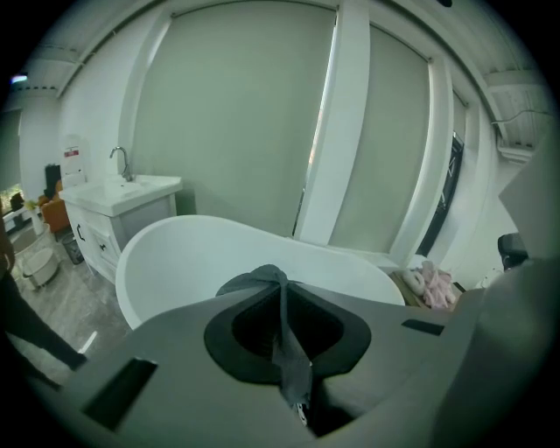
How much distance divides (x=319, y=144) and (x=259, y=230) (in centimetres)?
63.7

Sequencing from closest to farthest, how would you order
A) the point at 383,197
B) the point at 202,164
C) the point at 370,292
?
1. the point at 370,292
2. the point at 202,164
3. the point at 383,197

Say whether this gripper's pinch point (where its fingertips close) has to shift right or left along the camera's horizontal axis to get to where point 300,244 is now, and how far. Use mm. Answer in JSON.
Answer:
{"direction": "right", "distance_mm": 118}

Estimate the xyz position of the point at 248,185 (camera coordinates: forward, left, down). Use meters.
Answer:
(0.899, 0.234, -0.251)

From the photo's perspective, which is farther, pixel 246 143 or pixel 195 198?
pixel 195 198

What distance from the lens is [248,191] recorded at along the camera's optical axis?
0.913 meters

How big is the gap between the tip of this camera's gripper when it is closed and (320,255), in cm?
82.0

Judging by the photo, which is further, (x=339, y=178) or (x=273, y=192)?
(x=273, y=192)

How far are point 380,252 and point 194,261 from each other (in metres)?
1.580

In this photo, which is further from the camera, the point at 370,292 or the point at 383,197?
the point at 383,197

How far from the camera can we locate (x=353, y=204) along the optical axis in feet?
3.175

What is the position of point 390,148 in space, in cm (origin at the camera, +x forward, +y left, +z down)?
(78.6, -85.9, -57.7)

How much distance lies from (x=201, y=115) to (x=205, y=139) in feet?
0.597

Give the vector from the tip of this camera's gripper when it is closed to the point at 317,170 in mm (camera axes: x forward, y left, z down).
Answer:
(603, -196, -347)

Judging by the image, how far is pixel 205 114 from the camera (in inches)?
27.33

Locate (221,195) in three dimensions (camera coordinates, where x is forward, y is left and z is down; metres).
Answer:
(0.920, 0.439, -0.192)

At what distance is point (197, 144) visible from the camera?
30.51 inches

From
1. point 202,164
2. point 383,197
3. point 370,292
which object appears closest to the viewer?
point 370,292

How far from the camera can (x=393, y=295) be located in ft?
1.888

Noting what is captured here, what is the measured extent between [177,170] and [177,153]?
0.128m

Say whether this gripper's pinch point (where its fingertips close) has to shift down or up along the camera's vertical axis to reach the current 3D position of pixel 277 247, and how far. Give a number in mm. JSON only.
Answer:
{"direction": "down", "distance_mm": 111}

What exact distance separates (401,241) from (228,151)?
1.688m

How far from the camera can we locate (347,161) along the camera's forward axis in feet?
2.266

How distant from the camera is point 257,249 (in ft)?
2.681

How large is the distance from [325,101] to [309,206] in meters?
0.699

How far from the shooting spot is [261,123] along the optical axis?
74.3 cm

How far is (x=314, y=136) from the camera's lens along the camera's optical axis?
775 millimetres
